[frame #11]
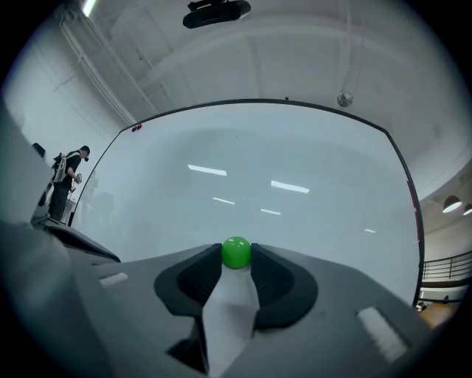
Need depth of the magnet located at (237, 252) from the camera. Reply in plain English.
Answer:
Close to 10.7 centimetres.
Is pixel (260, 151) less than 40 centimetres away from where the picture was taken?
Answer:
yes
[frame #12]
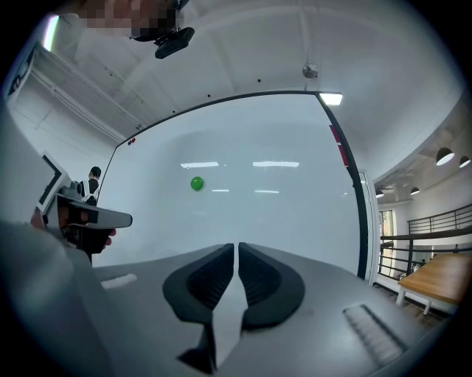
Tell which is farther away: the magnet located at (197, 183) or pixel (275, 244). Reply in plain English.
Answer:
It's the magnet located at (197, 183).
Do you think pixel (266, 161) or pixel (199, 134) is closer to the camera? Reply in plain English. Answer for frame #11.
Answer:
The nearer one is pixel (266, 161).
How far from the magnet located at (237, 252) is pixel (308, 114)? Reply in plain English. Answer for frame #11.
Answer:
Best guess: 27.3 centimetres.
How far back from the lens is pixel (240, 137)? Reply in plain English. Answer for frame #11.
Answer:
I'd estimate 17.6 centimetres.
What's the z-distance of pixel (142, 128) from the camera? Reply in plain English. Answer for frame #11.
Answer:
I'd say 31.8 centimetres.
